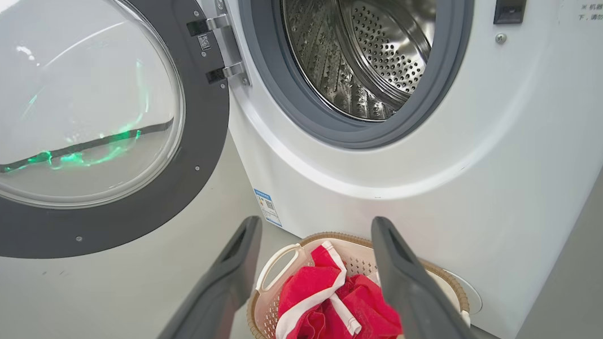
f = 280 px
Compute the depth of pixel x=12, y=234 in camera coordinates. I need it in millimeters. 399 millimeters
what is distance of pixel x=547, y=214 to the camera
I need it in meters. 0.281 meters
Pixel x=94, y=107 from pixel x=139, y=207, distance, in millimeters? 177 millimeters
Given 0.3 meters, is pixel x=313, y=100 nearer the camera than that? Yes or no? No
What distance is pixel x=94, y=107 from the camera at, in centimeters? 43.1 centimeters
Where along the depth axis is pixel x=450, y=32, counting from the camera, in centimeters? 28.5 centimeters
